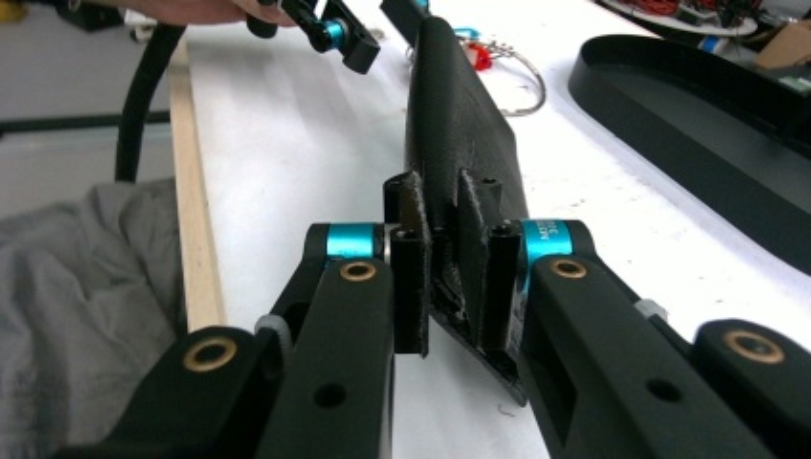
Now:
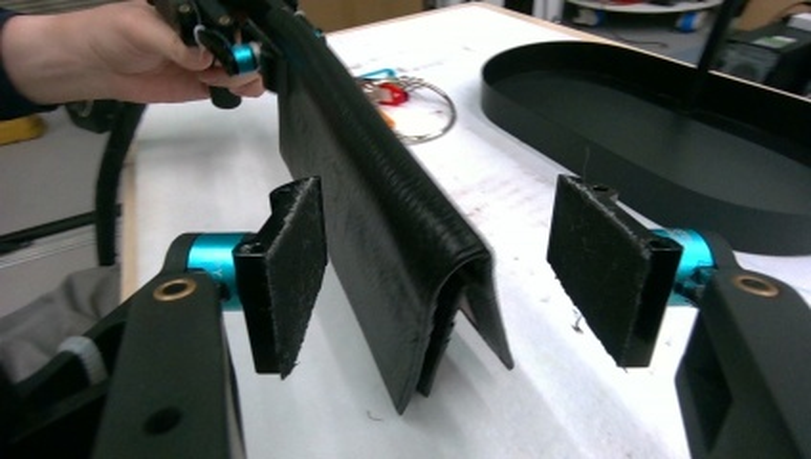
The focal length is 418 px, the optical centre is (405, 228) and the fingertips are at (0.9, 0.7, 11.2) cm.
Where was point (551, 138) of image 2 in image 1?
[654, 139]
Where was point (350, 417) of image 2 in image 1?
[478, 408]
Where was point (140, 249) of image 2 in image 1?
[207, 176]
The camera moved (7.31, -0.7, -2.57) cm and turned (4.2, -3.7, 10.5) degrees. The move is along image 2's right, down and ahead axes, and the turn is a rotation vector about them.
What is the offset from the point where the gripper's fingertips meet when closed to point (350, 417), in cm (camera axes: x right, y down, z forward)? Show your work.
In image 1: (478, 408)
Lens distortion: small
Corrected for the turn = (478, 408) rotated by (-4.2, 3.7, -10.5) degrees = (545, 429)
Shift in x = 545 − 350 = 195 px
Pixels from centre = 545 − 405 = 140 px
Depth = (focal length × move right − pixels from centre × move ahead) ÷ shift = (418 × 7.31 − 140 × (-2.57)) ÷ 195 = (3055.58 − (-359.8)) ÷ 195 = 3415.38 ÷ 195 = 17.5 cm
Right of the camera = (x − centre x) × depth ÷ focal length = (350 − 405) × 17.5 ÷ 418 = -2.3 cm
Down from the camera = (y − centre y) × depth ÷ focal length = (417 − 228) × 17.5 ÷ 418 = 7.9 cm
From the fingertips = (right, down, depth) − fingertips = (-2.3, 7.9, 17.5) − (0.9, 0.7, 11.2) = (-3.2, 7.2, 6.3) cm
Would the fingertips close on that exact spot? no
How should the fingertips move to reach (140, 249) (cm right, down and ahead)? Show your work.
In image 1: (207, 176)
Lens distortion: small
Corrected for the turn = (207, 176) rotated by (-4.2, 3.7, -10.5) degrees = (236, 241)
Shift in x = 236 − 140 = 96 px
Pixels from centre = 236 − 405 = -169 px
Depth = (focal length × move right − pixels from centre × move ahead) ÷ shift = (418 × 7.31 − (-169) × (-2.57)) ÷ 96 = (3055.58 − 434.33) ÷ 96 = 2621.25 ÷ 96 = 27.3 cm
Right of the camera = (x − centre x) × depth ÷ focal length = (140 − 405) × 27.3 ÷ 418 = -17.3 cm
Down from the camera = (y − centre y) × depth ÷ focal length = (249 − 228) × 27.3 ÷ 418 = 1.4 cm
From the fingertips = (right, down, depth) − fingertips = (-17.3, 1.4, 27.3) − (0.9, 0.7, 11.2) = (-18.2, 0.7, 16.1) cm
Would the fingertips close on that exact spot? no
